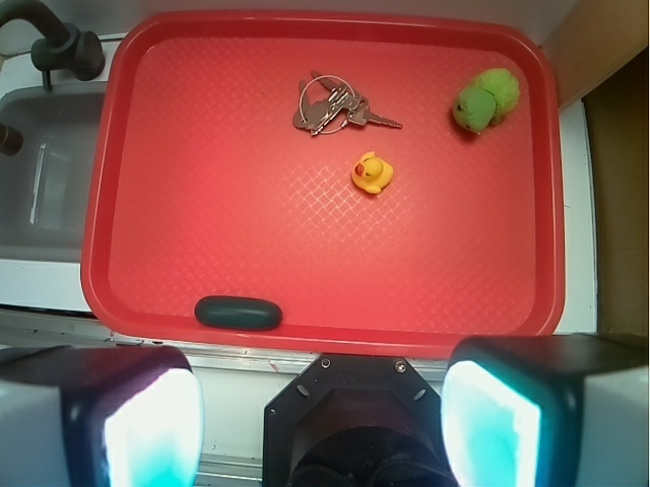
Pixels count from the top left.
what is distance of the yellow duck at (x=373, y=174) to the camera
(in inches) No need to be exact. 11 in.
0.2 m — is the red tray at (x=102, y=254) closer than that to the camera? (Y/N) N.
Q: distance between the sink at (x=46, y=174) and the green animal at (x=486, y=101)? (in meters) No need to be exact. 0.43 m.
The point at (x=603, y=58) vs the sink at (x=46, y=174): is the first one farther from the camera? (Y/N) N.
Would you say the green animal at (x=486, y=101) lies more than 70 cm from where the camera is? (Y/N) N.
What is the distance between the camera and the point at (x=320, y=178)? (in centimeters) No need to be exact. 31 cm.
